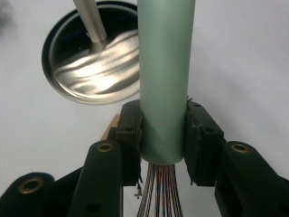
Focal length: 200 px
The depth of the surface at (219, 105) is 20.3 cm.
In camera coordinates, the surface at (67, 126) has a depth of 20.3 cm.
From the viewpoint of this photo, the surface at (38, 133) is 20.2 cm away.
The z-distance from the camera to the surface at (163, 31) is 7.7 cm.
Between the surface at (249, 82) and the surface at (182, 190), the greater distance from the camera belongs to the surface at (249, 82).
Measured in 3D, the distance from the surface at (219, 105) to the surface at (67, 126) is 15.8 cm.
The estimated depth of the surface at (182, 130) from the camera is 9.3 cm.
